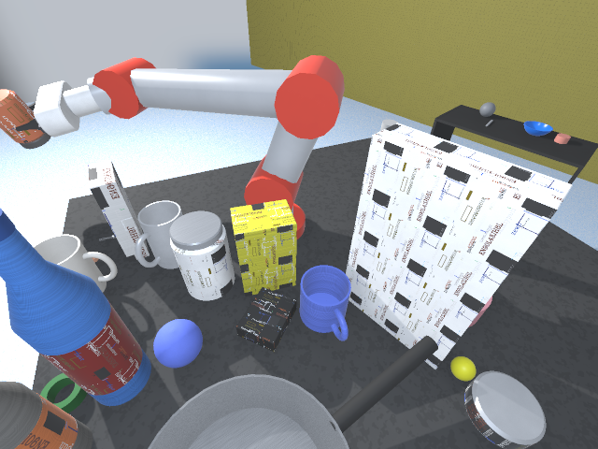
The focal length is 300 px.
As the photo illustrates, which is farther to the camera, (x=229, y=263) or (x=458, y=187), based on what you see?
(x=229, y=263)

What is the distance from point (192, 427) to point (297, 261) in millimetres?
320

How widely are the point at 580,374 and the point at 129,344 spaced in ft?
2.116

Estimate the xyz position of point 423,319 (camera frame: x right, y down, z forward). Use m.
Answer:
(0.174, 0.132, 0.414)

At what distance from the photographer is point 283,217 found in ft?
1.528

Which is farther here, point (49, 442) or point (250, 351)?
point (250, 351)

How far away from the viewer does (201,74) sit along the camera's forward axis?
526 millimetres

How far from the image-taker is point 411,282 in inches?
15.70

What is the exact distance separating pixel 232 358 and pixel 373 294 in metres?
0.240

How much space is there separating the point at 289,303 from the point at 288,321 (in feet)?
0.093

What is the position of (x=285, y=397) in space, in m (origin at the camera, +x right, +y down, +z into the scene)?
(-0.018, 0.226, 0.390)

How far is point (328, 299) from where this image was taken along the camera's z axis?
530 mm

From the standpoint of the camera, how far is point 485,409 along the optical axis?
1.235 feet

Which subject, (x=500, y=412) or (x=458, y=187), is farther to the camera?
(x=500, y=412)

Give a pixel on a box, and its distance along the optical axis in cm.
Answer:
(440, 233), 33.2 cm

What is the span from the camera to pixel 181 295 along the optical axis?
53.7cm

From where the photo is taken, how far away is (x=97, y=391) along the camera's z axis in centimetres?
36.7

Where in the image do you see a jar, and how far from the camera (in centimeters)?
[203,254], 44.9 centimeters

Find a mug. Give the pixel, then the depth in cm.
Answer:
[158,233], 51.9 cm

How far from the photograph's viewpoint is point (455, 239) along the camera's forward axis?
32.2 cm
